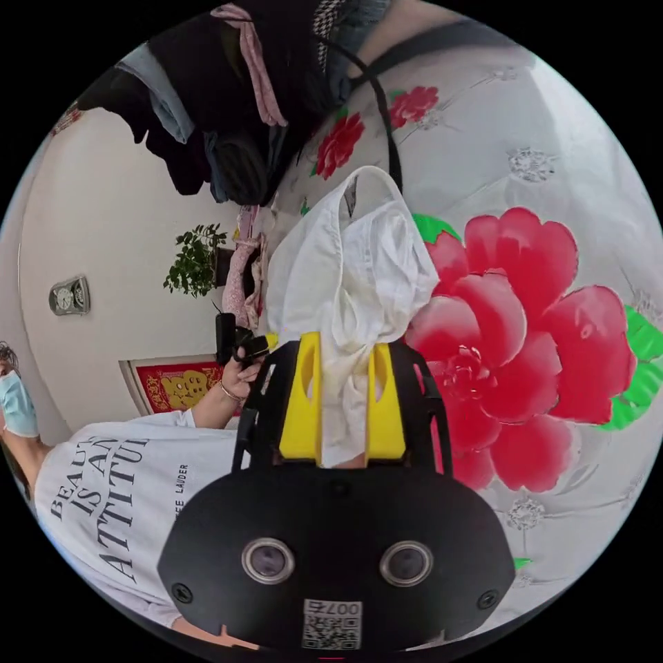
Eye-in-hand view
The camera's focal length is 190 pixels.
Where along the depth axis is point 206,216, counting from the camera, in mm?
1276
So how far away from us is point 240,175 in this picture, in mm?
462
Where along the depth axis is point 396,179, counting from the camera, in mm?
177
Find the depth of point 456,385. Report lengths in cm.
14.2
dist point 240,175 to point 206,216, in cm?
124.0
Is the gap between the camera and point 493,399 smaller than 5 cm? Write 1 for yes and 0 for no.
0
